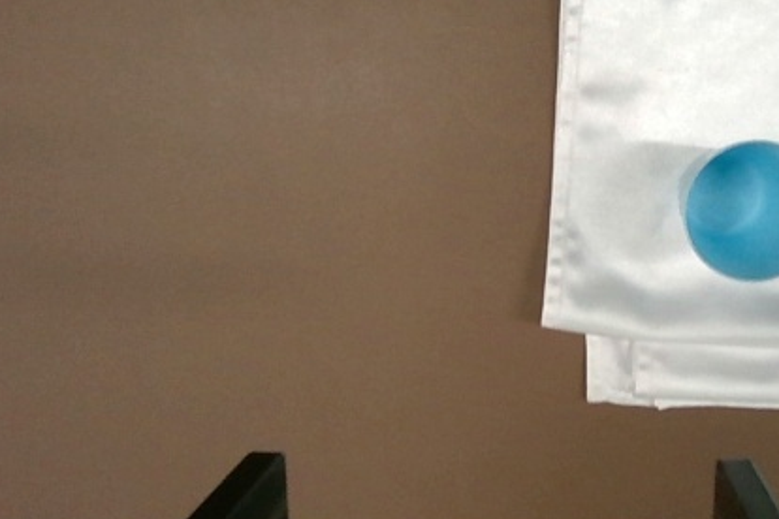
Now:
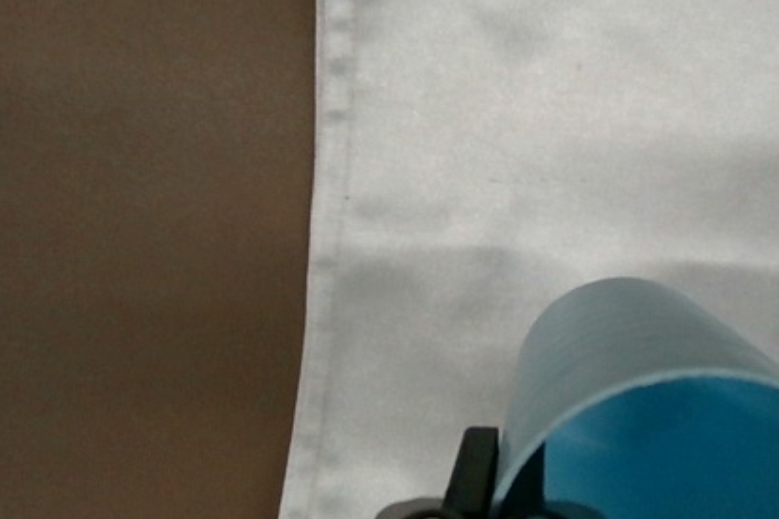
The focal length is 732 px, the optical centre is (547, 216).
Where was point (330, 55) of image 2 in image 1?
[569, 5]
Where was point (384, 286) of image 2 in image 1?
[599, 134]
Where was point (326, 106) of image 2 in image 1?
[566, 33]
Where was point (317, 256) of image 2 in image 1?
[560, 118]
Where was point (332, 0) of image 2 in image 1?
out of view
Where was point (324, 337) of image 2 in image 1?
[566, 164]
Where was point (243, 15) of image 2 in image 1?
out of view
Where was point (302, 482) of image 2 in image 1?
[556, 246]
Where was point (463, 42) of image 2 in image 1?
out of view
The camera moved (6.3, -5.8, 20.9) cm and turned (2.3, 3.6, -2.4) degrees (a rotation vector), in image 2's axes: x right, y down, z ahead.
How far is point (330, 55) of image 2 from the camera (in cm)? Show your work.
Same point in image 1: (569, 5)
Lens distortion: small
With the camera's turn undone = (569, 5) rotated by (-2.3, -3.6, 2.4) degrees = (531, 37)
Parallax in x = 531 - 330 = 201 px
Pixels from centre = 531 - 547 = -16 px
Depth = (focal length × move right - pixels from centre × move ahead) / parallax = (732 × 6.3 - (-16) × 20.9) / 201 = (4611.6 - (-334.4)) / 201 = 4946 / 201 = 24.6 cm
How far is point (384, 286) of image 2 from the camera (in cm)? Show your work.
Same point in image 1: (599, 134)
Lens distortion: small
With the camera's turn undone = (599, 134) rotated by (-2.3, -3.6, 2.4) degrees = (556, 165)
Parallax in x = 556 - 384 = 172 px
Pixels from centre = 556 - 547 = 9 px
Depth = (focal length × move right - pixels from centre × move ahead) / parallax = (732 × 6.3 - 9 × 20.9) / 172 = (4611.6 - 188.1) / 172 = 4423.5 / 172 = 25.7 cm
